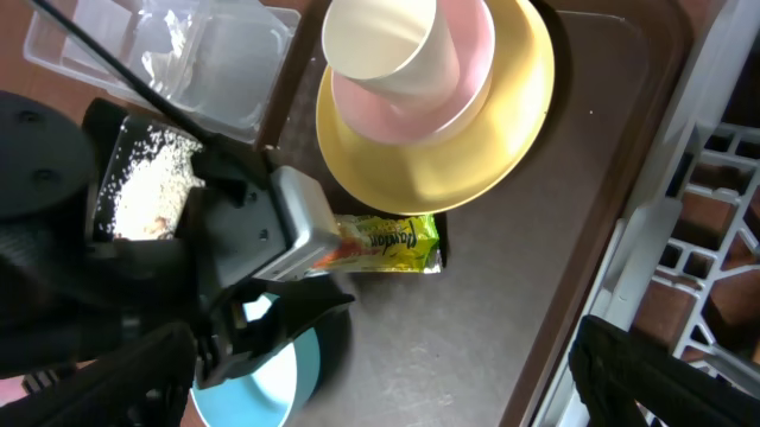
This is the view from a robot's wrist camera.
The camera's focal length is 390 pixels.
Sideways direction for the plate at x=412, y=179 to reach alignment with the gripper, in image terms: left.
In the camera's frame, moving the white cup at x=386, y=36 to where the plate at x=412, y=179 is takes 22 mm right, 81 mm down and 65 mm forward.
